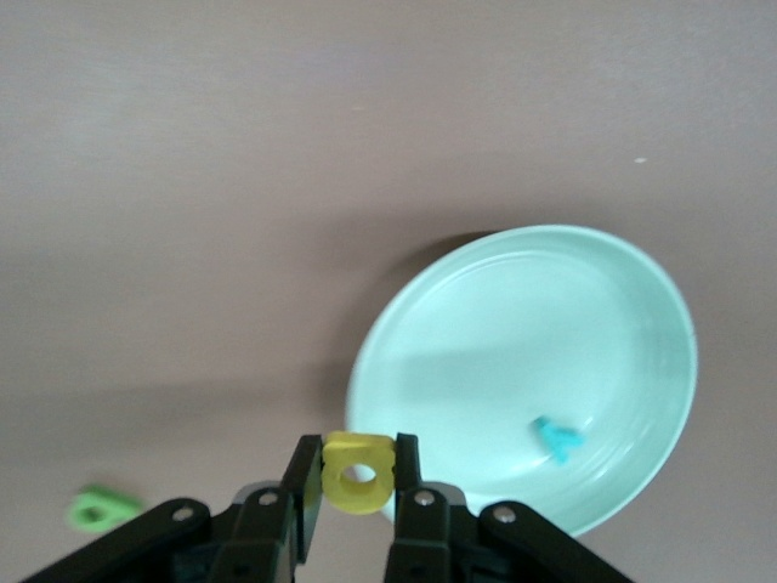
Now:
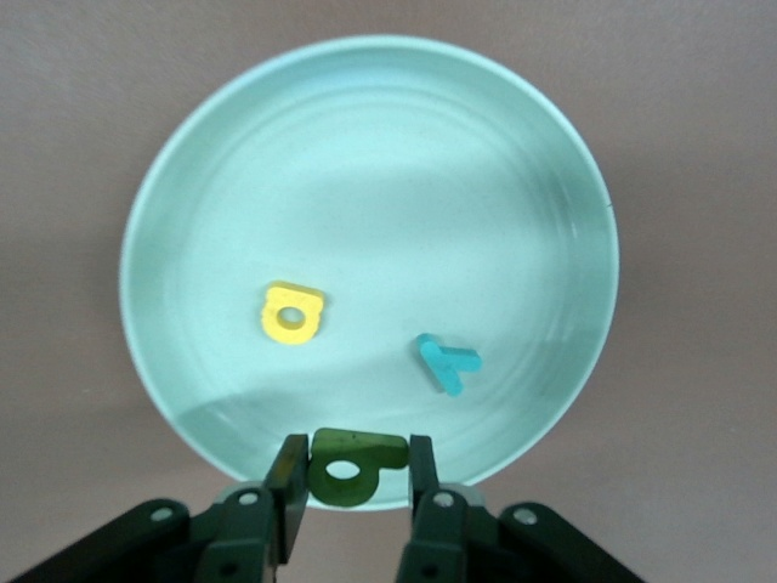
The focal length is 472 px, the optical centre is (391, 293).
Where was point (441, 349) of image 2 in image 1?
[553, 430]
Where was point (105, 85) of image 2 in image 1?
[345, 236]
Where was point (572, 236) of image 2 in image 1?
[660, 354]
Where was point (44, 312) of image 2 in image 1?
[268, 389]
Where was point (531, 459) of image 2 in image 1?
[608, 520]
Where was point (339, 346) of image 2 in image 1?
[477, 424]
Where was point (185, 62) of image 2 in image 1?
[402, 223]
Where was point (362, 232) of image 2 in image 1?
[507, 343]
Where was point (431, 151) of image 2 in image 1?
[564, 289]
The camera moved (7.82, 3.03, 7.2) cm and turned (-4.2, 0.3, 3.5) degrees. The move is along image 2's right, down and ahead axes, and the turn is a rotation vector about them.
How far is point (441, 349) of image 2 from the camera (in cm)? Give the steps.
Match in image 1: (553, 430)
Lens distortion: small
With the camera's turn undone = (553, 430) rotated by (4.2, -0.3, -3.5) degrees = (554, 383)
Parallax in x = 554 - 441 = 113 px
Pixels from centre = 554 - 391 = 163 px
Depth = (focal length · move right - pixels from centre · move ahead) / parallax = (472 · 7.82 - 163 · 7.2) / 113 = (3691.04 - 1173.6) / 113 = 2517.44 / 113 = 22.3 cm
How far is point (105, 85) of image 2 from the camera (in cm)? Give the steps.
Match in image 1: (345, 236)
Lens distortion: small
With the camera's turn undone = (345, 236) rotated by (4.2, -0.3, -3.5) degrees = (337, 204)
Parallax in x = 337 - 105 = 232 px
Pixels from centre = 337 - 391 = -54 px
Depth = (focal length · move right - pixels from centre · move ahead) / parallax = (472 · 7.82 - (-54) · 7.2) / 232 = (3691.04 - (-388.8)) / 232 = 4079.84 / 232 = 17.6 cm
